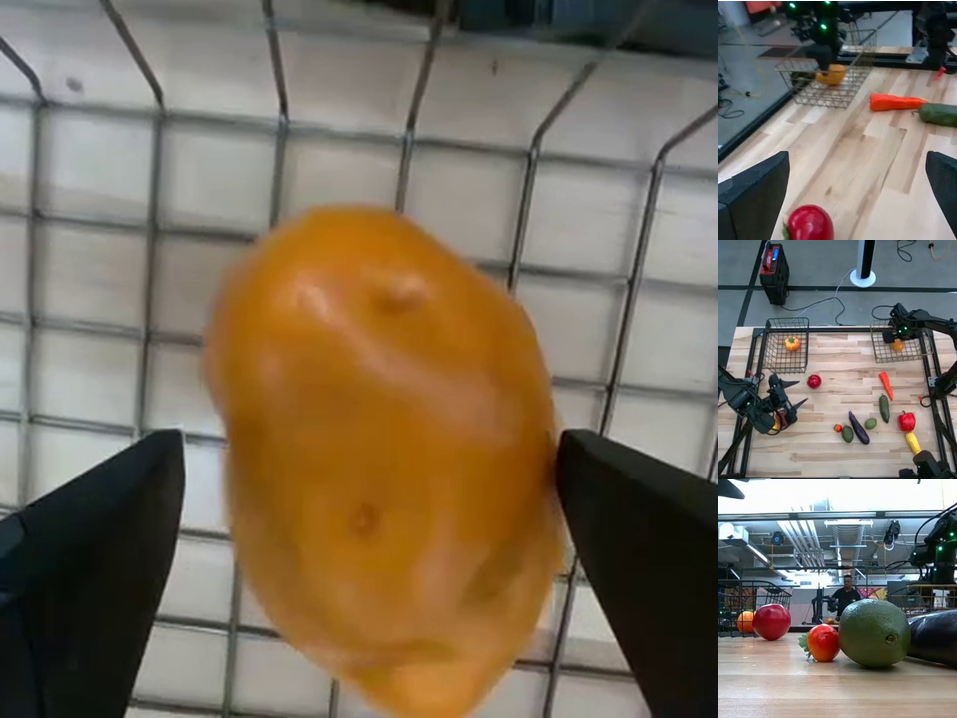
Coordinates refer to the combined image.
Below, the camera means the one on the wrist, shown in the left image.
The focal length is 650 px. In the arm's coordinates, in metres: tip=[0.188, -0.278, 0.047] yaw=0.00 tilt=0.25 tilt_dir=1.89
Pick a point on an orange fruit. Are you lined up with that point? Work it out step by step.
Orange fruit: pixel (377, 449)
Where the gripper would land: (390, 465)
Gap right in the image ≈ -0.002 m
Gap up in the image ≈ 0.005 m
Image right, in the arm's axes = (cos(yaw), sin(yaw)) = (cos(0.00), sin(0.00)) = (1.000, 0.000)
Image up, in the arm's axes = (-sin(yaw), cos(yaw)) = (0.000, 1.000)
Move = gap right · image right + gap up · image up = -0.002 · (1.000, 0.000) + 0.005 · (0.000, 1.000) = (-0.002, 0.005) m
New position = tip + move = (0.188, -0.278) + (-0.002, 0.005) = (0.186, -0.273) m
Distance to move = √((-0.002)² + 0.005²) = 0.005 m
Lined up (within 0.02 m)? 0.005 < 0.02, so yes
